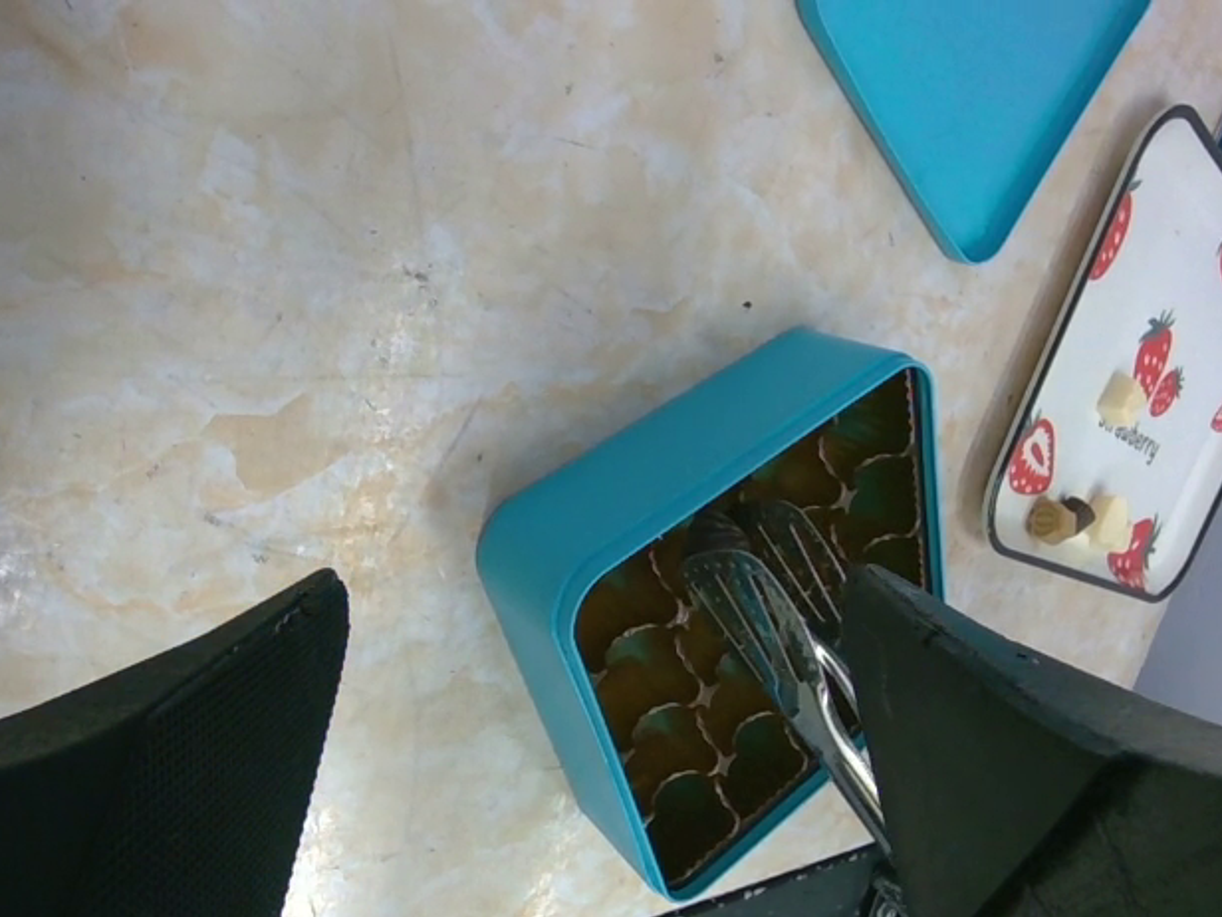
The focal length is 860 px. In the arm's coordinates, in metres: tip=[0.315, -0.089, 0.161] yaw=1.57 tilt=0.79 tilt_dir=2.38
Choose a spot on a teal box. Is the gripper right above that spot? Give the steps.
Teal box: at (560, 534)
Going straight down, the gripper lands at: (323, 413)
Error right in the picture ≈ 0.065 m
Error up in the picture ≈ -0.044 m
Picture right, in the arm's axes = (cos(yaw), sin(yaw)) = (cos(1.57), sin(1.57)) = (0.001, 1.000)
Picture up, in the arm's axes = (-sin(yaw), cos(yaw)) = (-1.000, 0.001)
Move = error right × picture right + error up × picture up = 0.065 × (0.001, 1.000) + (-0.044) × (-1.000, 0.001) = (0.044, 0.065) m
Goal = tip + move = (0.315, -0.089) + (0.044, 0.065) = (0.359, -0.024) m
Length of the move = √(0.044² + 0.065²) = 0.078 m
Lined up (within 0.02 m)? 0.078 ≥ 0.02, so no
